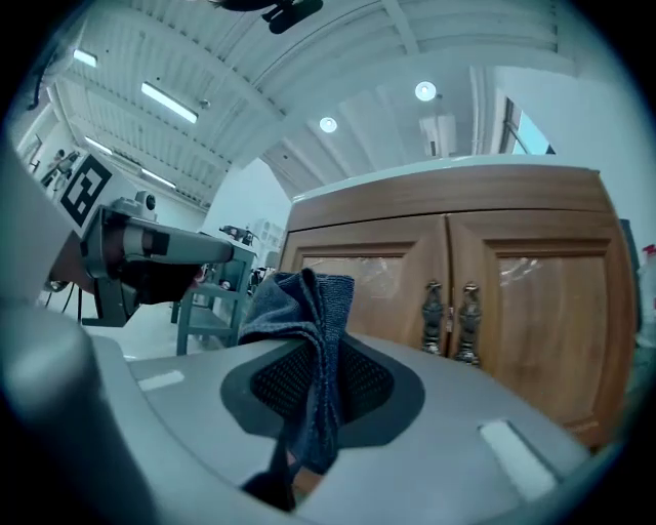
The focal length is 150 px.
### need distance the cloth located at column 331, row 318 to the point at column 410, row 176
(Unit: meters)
0.219

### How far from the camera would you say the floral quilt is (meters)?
No floral quilt in view

